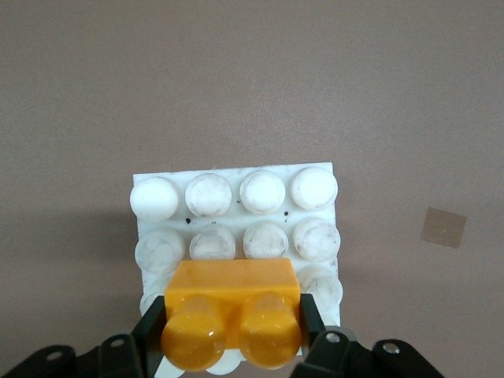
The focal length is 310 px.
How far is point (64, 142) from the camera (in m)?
0.19
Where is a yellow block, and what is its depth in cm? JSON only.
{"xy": [224, 303], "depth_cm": 13.7}
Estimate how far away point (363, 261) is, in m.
0.20
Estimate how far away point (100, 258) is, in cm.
19.6
